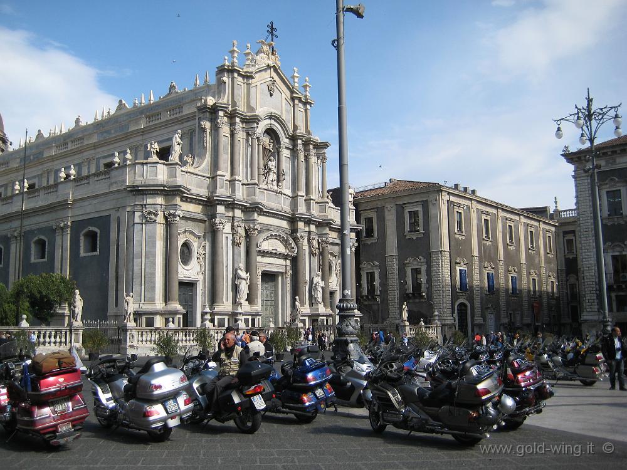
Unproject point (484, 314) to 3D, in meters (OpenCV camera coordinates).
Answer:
(12.62, 5.86, 44.75)

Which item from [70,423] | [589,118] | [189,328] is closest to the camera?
[70,423]

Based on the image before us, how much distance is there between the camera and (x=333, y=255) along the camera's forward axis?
4047 centimetres

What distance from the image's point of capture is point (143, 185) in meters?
29.2

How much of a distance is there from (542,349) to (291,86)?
85.8 feet

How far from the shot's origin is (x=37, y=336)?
2264 centimetres

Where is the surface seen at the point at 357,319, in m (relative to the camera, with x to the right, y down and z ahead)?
(2.67, 5.21, 37.16)

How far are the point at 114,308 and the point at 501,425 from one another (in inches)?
915

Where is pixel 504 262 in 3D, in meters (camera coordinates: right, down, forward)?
(15.29, 2.23, 48.53)

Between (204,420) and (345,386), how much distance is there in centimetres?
316

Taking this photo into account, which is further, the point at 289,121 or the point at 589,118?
the point at 289,121

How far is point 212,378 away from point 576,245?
54.6 metres

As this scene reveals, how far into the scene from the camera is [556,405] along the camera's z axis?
40.2 ft

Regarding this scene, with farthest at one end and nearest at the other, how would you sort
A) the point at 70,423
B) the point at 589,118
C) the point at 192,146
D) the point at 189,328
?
the point at 192,146 > the point at 189,328 > the point at 589,118 > the point at 70,423

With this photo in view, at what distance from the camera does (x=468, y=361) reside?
9.08 meters

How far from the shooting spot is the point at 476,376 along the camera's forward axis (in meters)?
8.59

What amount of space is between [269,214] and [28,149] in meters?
21.9

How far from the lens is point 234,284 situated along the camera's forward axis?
32.3 metres

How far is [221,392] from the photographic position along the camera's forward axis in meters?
9.77

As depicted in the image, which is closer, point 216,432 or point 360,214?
point 216,432

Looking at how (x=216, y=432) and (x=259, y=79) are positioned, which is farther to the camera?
(x=259, y=79)

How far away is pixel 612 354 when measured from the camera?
48.0 ft

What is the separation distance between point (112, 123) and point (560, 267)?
4256 centimetres
